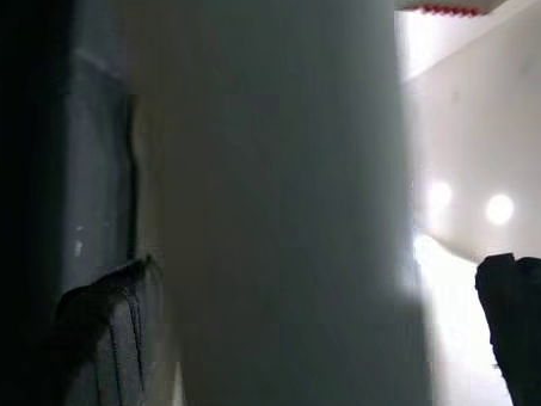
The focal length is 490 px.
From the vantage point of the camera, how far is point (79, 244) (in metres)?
0.26

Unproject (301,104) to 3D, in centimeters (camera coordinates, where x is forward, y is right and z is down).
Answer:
(7.1, 0.5, -1.4)

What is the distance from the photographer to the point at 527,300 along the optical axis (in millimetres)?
80

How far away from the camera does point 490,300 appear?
3.48 inches

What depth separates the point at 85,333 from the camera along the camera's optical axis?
2.86 inches

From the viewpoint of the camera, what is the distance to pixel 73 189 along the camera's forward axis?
0.817 ft

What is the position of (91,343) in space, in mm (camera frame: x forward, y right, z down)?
(71, -26, 21)

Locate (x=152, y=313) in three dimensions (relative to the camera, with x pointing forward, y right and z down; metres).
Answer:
(0.094, -0.023, 0.021)

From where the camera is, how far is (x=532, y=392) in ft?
0.26

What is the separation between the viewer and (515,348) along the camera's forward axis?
3.20 inches

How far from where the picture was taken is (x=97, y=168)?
0.27m

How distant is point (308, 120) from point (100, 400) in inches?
1.97

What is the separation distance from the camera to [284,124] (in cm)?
6.9

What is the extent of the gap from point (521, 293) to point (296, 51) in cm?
5.6

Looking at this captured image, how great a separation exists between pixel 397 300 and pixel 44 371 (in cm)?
4.8
